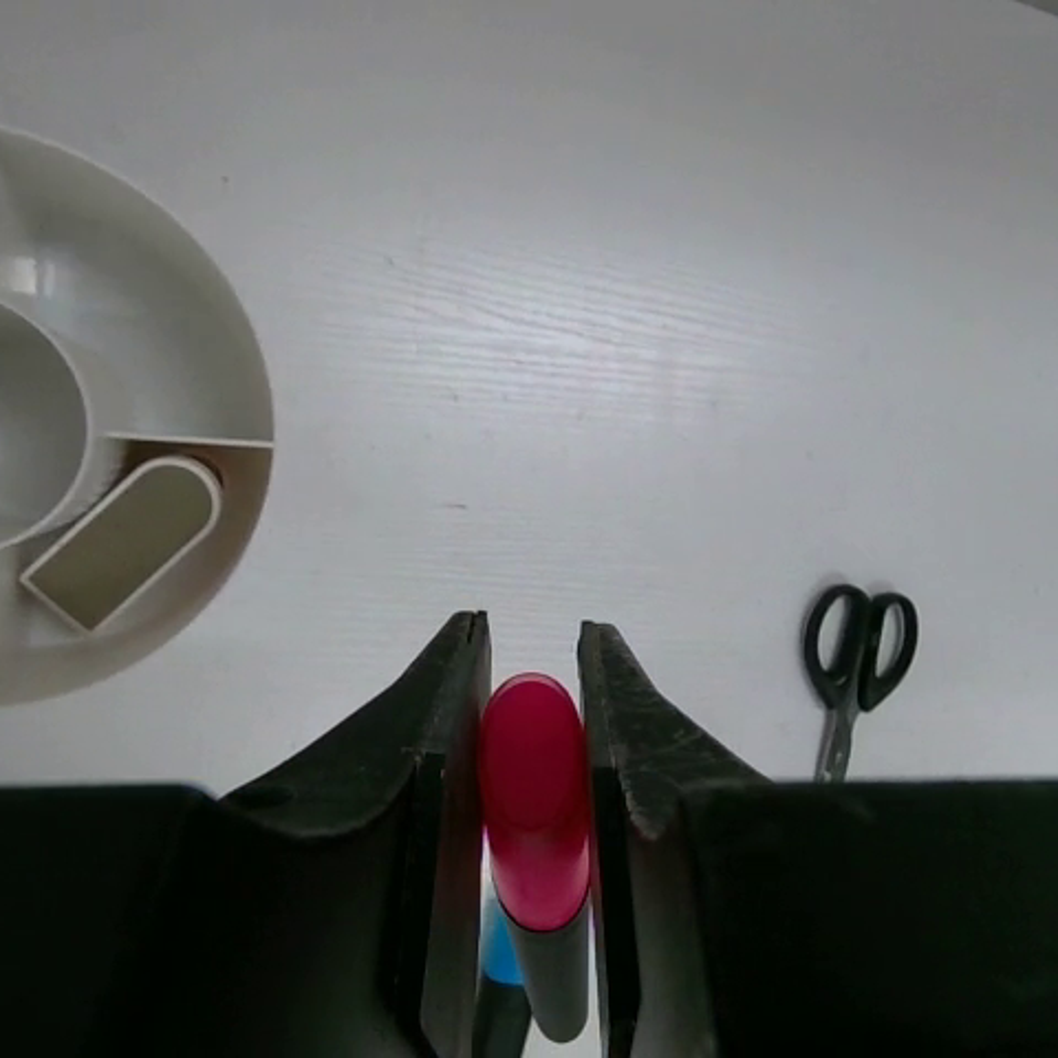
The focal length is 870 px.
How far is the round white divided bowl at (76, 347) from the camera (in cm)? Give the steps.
Physical size ~ 13.9 cm
Opposite edges: (68, 153), (68, 691)
Size in the image = 691 - 153 = 538 px
Distance = focal length * physical size / size in the image = 870 * 13.9 / 538 = 22.5 cm
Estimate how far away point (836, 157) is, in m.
0.40
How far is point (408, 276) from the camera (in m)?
0.34
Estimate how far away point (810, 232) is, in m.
0.40
